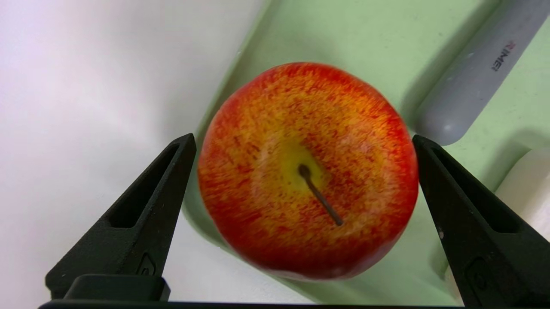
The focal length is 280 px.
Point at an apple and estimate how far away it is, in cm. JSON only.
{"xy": [307, 171], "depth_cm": 8.8}
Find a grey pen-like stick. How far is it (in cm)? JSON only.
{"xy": [476, 73], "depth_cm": 12.1}
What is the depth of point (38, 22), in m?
0.156
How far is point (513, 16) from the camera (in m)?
0.121
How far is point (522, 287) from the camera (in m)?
0.060
